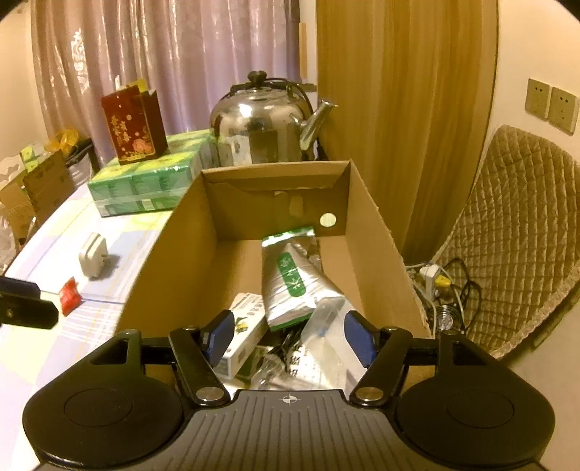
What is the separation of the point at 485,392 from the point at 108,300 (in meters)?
0.44

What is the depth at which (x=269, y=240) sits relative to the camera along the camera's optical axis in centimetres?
41.5

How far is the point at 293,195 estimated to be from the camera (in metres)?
0.38

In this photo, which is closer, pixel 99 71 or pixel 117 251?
pixel 117 251

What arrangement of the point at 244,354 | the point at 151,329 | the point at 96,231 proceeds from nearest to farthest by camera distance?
the point at 151,329, the point at 244,354, the point at 96,231

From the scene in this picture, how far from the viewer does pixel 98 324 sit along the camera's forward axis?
313 millimetres

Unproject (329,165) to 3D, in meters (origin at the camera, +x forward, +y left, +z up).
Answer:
(0.349, -0.055, 0.115)

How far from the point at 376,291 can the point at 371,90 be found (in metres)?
0.52

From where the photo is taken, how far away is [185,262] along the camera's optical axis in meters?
0.30

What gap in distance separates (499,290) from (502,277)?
30 mm

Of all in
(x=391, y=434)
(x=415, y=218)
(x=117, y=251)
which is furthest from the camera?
(x=415, y=218)

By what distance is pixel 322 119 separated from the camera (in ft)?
1.48

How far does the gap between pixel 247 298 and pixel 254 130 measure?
34.0 cm

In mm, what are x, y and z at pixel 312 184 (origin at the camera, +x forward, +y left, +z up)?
(365, -33, 93)

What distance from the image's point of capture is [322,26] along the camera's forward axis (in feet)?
1.47

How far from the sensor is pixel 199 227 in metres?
0.35

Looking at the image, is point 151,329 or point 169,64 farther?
point 169,64

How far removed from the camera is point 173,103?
49.57 inches

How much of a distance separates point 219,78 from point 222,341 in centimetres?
149.2

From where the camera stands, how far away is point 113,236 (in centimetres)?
47.2

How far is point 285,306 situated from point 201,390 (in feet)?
0.70

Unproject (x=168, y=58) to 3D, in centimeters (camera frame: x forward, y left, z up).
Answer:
(108.6, 64.0, 103.6)

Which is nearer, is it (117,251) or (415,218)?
(117,251)
